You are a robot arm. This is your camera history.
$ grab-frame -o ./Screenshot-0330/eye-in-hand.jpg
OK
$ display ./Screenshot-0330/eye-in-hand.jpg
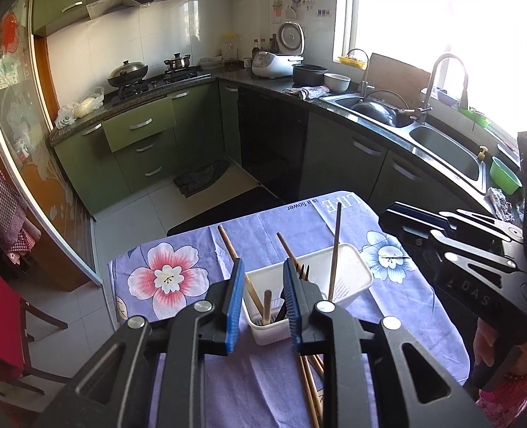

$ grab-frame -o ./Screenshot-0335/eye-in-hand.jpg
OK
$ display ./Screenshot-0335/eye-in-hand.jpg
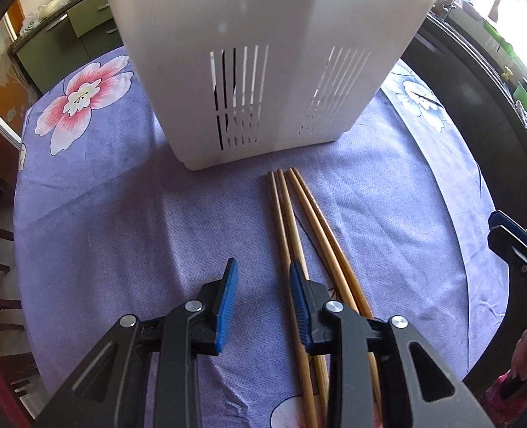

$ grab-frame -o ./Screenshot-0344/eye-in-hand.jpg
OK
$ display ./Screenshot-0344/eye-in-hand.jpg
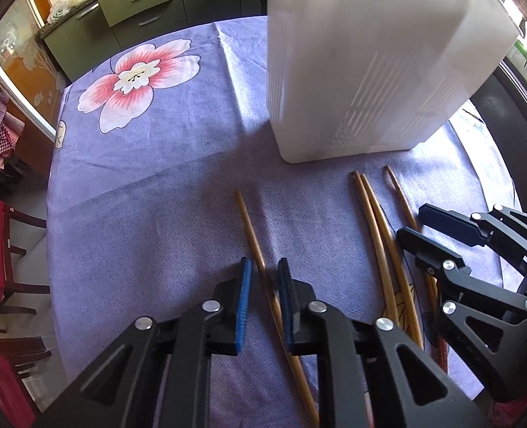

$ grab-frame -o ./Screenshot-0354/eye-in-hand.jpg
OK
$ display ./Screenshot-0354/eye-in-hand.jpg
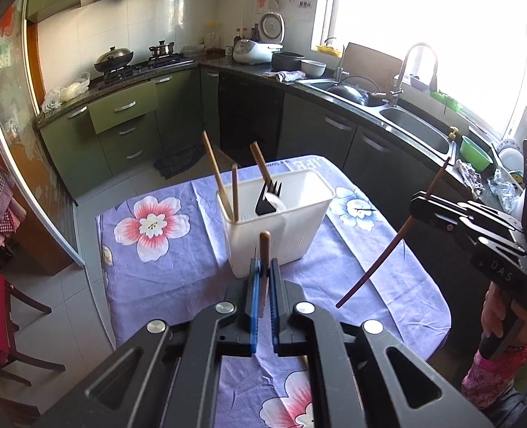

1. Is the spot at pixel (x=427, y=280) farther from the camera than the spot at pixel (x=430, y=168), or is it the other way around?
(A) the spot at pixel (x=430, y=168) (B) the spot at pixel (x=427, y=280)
(A)
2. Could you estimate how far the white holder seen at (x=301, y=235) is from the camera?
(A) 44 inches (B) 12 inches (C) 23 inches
(B)
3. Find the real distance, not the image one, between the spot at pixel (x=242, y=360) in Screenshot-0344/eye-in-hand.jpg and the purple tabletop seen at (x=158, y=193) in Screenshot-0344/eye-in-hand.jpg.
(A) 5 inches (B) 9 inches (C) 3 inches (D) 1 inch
(A)
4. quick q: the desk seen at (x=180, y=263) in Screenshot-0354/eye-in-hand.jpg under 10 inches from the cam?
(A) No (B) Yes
(A)
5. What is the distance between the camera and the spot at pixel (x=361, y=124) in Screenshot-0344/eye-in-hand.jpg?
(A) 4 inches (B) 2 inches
(A)
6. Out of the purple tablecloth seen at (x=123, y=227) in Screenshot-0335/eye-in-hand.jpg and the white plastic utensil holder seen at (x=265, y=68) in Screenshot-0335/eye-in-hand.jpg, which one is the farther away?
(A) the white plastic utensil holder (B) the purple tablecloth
(B)
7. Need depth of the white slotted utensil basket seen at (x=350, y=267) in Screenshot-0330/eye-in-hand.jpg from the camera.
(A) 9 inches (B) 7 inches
(A)
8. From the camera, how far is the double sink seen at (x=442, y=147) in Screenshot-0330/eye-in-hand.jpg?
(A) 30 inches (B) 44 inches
(A)
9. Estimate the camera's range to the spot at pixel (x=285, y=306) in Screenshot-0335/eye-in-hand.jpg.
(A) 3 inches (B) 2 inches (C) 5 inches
(C)
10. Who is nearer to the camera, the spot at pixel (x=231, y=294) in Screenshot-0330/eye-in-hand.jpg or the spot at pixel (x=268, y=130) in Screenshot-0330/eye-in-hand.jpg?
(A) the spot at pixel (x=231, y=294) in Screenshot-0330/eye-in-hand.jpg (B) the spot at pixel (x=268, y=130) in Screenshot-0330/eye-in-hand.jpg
(A)
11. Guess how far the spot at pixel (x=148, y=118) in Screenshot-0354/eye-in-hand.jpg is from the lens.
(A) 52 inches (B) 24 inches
(A)
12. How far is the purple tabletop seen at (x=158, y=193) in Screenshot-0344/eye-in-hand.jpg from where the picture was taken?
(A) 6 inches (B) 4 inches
(A)
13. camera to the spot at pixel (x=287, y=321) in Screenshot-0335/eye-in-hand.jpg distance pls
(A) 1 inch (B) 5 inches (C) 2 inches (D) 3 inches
(B)
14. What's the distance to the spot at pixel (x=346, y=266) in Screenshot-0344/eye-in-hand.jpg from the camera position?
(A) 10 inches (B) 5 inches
(B)
